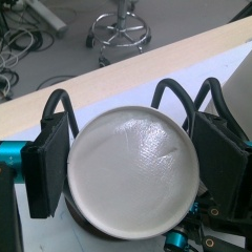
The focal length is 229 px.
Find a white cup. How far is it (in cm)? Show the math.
Position in the image: (132, 170)
Endpoints: (67, 173), (198, 173)
Span in the image = 198 - 67 = 131 px
Actual span ≈ 5.3 cm
Distance from the camera = focal length * actual span / span in the image = 229 * 5.3 / 131 = 9.3 cm
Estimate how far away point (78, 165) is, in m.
0.094
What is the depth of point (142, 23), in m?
1.388
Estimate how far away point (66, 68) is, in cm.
127.4
